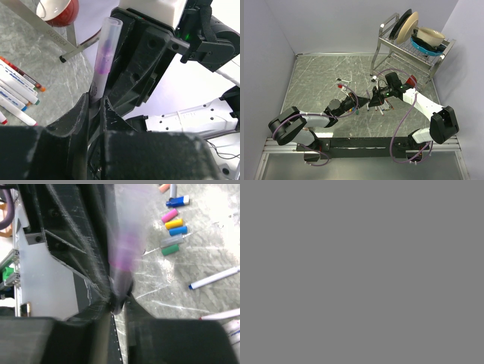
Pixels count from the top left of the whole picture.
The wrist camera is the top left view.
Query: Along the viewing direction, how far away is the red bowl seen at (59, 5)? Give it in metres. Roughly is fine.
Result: 0.45 m.
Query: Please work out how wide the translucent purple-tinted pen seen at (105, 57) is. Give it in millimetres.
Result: 12 mm.
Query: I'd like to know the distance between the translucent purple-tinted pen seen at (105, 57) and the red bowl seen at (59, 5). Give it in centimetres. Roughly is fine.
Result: 39 cm.
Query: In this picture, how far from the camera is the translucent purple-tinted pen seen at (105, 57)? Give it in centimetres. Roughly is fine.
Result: 12 cm.
